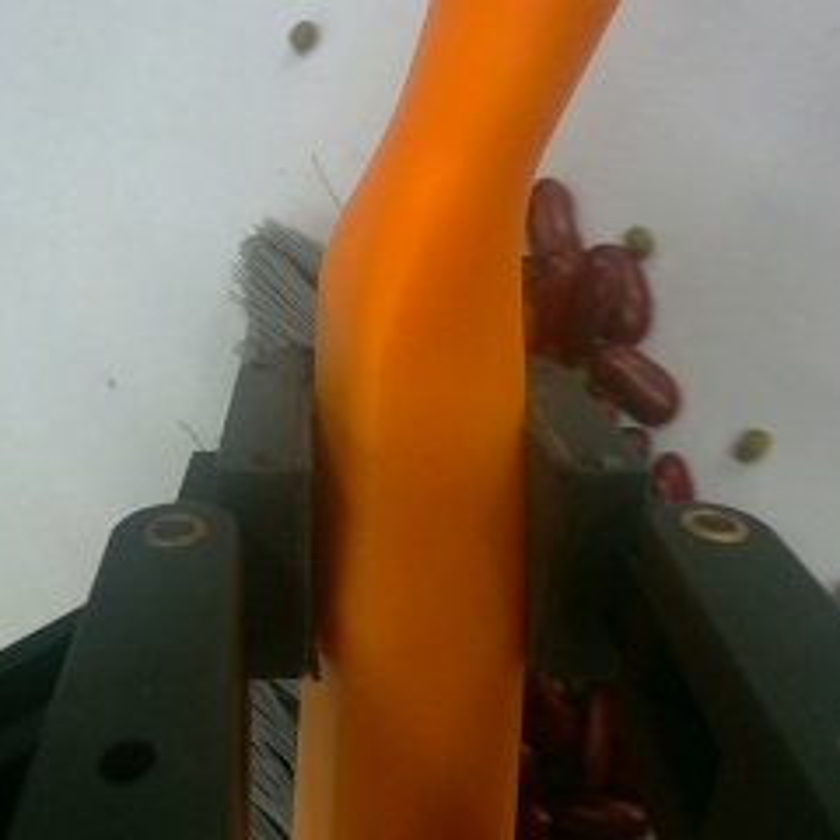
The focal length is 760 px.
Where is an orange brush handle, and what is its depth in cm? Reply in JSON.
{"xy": [407, 775], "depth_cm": 8.0}
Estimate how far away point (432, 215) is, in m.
0.070
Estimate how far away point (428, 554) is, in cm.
7.9
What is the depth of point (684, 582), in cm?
6.3
